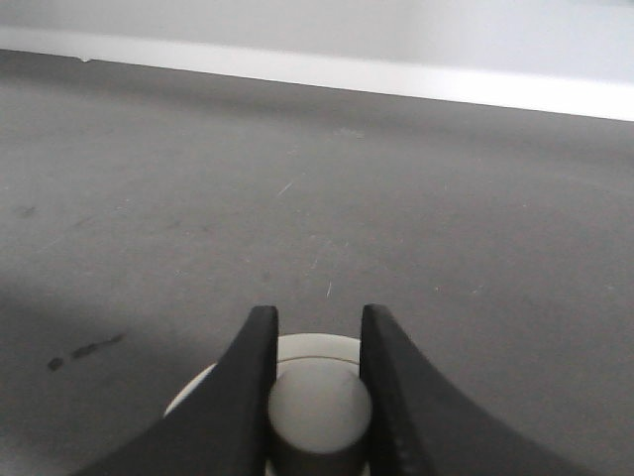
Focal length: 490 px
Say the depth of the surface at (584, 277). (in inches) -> 12.7
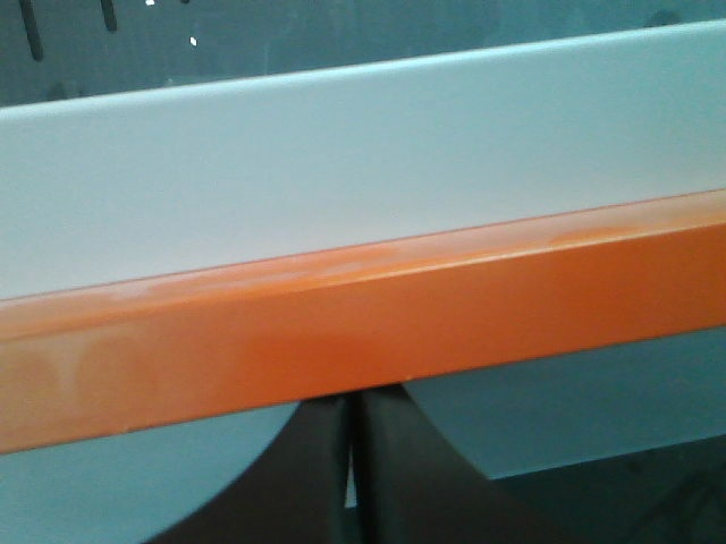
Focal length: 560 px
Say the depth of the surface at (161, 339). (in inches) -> 3.8
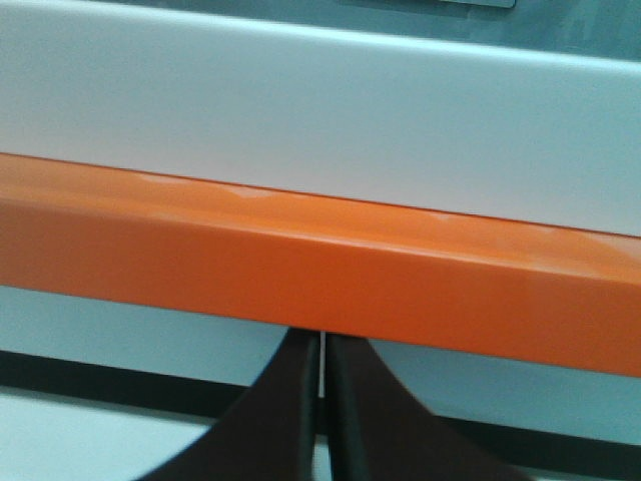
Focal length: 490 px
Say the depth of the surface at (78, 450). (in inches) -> 6.7
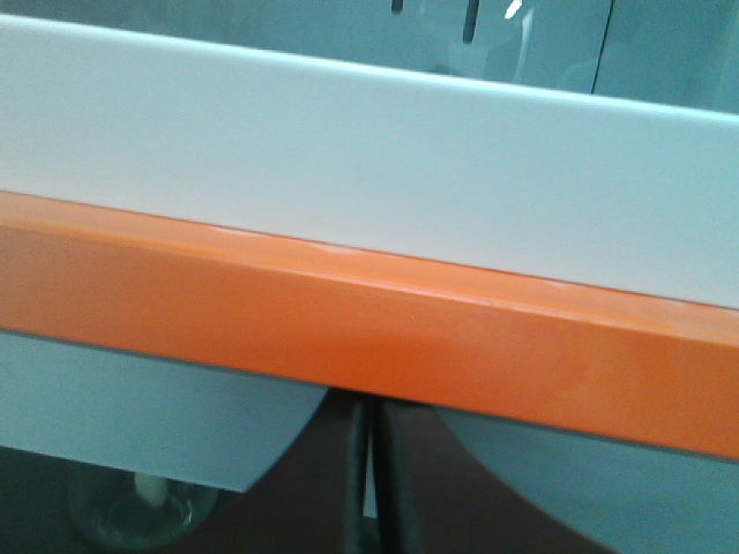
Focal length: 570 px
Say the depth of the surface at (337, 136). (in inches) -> 4.5
